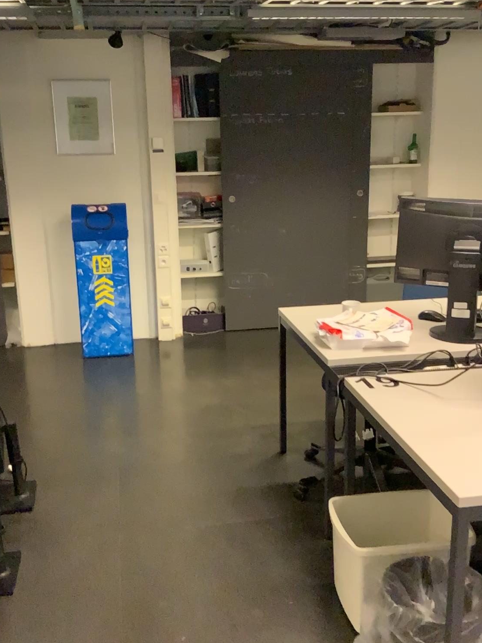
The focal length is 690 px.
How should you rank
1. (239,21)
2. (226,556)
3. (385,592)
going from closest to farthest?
(385,592) < (226,556) < (239,21)

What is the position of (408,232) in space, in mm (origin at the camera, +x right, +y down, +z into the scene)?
(680, -362, 2807)

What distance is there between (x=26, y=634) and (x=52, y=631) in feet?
0.26

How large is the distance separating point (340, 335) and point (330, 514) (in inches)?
26.4

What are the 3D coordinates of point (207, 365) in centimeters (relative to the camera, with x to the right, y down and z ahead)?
(-24, 31, 485)

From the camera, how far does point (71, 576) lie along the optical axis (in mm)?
2482

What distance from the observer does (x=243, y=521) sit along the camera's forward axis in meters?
2.83

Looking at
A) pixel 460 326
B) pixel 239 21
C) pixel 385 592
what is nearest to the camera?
pixel 385 592

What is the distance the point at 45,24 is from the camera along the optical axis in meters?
3.49

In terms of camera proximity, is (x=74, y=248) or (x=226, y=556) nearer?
(x=226, y=556)

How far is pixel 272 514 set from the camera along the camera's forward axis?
2879mm

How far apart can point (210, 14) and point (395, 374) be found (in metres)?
1.97

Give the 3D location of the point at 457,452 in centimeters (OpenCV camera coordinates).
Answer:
(55, 33, 177)

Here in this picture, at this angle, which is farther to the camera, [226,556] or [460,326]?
[460,326]

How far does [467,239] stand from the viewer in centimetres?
270

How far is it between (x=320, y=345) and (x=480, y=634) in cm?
116

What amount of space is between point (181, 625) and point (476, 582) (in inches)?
38.7

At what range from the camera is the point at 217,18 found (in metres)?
3.31

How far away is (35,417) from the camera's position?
12.9 feet

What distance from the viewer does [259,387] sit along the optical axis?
4.35 metres

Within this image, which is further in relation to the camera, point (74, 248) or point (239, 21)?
point (74, 248)

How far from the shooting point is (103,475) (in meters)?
3.22

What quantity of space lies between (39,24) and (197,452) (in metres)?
2.31
